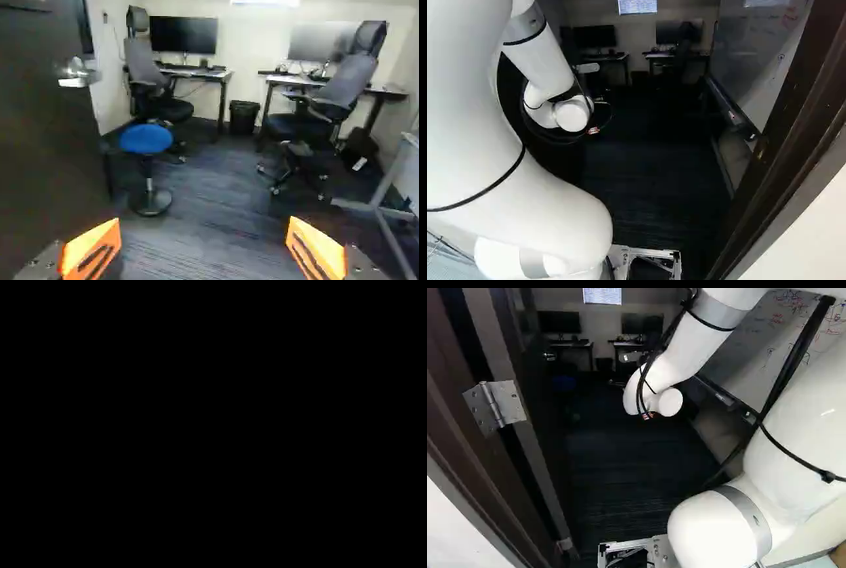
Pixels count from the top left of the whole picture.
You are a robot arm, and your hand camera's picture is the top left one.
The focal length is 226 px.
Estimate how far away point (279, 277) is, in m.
1.209
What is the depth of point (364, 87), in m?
1.490
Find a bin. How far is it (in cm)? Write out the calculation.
Position in the image: (244, 115)
Opposite edges: (242, 134), (244, 101)
Apparent size = √((244 - 242)² + (134 - 101)²) = 33 px
Physical size ≈ 41.2 cm
Depth = focal length × physical size / apparent size = 226 × 41.2 / 33 = 282.2 cm
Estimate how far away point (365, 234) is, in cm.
150.7
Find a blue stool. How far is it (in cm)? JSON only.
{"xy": [145, 138], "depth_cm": 134.6}
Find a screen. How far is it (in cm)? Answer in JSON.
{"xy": [182, 34], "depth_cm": 257.6}
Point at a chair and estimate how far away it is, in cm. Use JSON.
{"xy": [143, 64], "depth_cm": 202.3}
